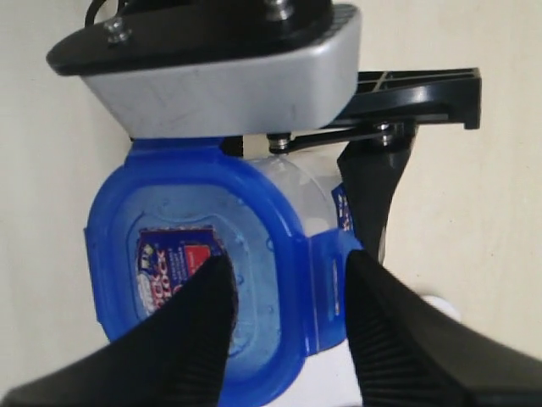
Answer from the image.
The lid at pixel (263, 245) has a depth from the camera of 4.5 in.
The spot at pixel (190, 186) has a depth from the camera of 4.6 in.
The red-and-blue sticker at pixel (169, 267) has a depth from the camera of 4.9 in.
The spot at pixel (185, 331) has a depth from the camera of 3.0 in.
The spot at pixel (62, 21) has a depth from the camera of 9.4 in.
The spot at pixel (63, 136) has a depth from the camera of 9.7 in.
